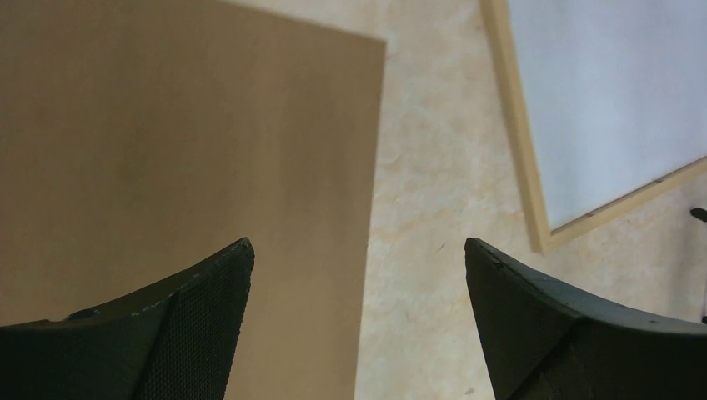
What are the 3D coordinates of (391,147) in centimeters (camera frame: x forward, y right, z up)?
(31.5, 2.8, 4.6)

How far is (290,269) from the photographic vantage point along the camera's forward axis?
29.0 centimetres

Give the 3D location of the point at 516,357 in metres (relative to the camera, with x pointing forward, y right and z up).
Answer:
(0.100, 0.044, -0.044)

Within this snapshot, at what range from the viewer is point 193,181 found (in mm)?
260

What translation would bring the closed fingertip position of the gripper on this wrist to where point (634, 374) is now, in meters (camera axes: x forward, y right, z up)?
(-0.091, 0.045, -0.009)

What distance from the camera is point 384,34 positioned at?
0.306 m

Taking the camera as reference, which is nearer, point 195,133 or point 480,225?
point 195,133

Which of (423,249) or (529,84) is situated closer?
(423,249)

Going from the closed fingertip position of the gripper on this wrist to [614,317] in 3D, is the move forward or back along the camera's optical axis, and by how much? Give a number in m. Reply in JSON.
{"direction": "back", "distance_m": 0.080}

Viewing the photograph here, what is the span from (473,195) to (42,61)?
34.5 centimetres

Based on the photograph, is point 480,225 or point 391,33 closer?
point 391,33

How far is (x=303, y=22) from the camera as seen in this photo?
0.280 m

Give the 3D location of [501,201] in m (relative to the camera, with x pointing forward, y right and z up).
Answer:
(0.363, 0.143, -0.001)

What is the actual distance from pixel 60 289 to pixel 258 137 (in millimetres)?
167

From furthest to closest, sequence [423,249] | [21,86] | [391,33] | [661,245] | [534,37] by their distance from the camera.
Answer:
1. [661,245]
2. [534,37]
3. [423,249]
4. [391,33]
5. [21,86]

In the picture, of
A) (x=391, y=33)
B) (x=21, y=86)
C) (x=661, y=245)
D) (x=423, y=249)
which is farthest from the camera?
(x=661, y=245)

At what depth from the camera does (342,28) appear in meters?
0.292

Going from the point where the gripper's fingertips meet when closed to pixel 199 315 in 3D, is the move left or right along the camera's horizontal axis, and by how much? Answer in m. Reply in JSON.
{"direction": "left", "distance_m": 0.044}

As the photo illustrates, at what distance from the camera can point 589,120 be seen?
40.1 cm

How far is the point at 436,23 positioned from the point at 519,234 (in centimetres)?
22.5

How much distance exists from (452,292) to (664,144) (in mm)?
353

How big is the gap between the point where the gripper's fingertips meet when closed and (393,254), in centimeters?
17.8

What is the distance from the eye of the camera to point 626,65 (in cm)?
41.7

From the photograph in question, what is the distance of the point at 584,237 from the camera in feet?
1.349

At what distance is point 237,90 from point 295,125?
1.95 inches

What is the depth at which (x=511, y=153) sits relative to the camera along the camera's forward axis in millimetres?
365

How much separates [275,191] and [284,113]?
0.200 ft
